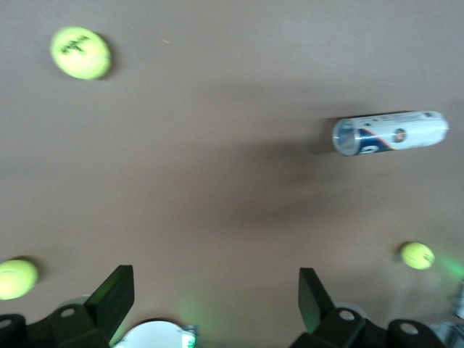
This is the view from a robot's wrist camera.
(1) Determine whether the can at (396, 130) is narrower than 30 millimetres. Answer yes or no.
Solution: No
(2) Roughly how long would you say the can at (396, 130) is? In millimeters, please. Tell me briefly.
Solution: Estimated 222 millimetres.
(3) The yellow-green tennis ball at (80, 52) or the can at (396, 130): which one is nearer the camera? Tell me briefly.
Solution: The yellow-green tennis ball, by the look of it.
